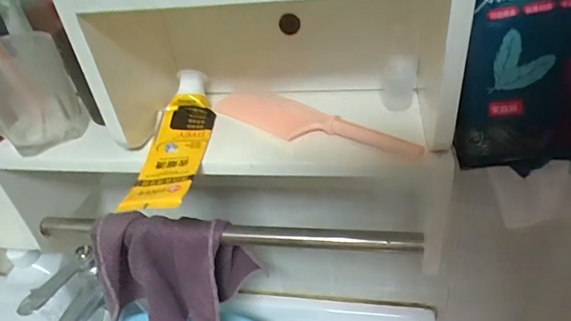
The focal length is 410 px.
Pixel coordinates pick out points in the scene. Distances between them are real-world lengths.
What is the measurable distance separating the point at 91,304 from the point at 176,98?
266 mm

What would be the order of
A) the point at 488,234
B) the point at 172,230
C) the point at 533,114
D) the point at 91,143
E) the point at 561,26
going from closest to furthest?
the point at 561,26
the point at 533,114
the point at 91,143
the point at 172,230
the point at 488,234

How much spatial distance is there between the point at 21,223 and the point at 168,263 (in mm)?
148

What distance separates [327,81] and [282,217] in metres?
0.194

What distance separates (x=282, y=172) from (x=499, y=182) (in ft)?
0.666

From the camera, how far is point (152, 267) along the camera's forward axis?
411 mm

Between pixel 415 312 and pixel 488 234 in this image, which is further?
pixel 415 312

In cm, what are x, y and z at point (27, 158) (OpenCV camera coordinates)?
(-22.0, -0.2, 35.1)

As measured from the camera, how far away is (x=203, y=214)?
0.512 metres

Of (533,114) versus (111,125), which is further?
(111,125)

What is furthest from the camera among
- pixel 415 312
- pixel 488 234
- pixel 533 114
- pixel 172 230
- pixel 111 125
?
pixel 415 312

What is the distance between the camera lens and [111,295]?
428 millimetres

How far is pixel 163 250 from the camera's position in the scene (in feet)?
1.305

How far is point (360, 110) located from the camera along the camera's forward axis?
394 mm

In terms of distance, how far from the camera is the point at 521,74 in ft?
0.845

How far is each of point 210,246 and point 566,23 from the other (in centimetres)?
31.5

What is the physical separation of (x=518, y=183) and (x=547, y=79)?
140 millimetres

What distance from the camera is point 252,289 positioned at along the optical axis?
1.947 feet

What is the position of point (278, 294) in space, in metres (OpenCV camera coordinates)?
(-0.009, 0.192, 0.591)

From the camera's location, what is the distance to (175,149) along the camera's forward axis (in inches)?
13.02

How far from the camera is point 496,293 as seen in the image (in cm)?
52.2

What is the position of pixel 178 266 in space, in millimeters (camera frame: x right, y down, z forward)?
(-105, 103, 403)

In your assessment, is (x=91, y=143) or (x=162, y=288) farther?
(x=162, y=288)
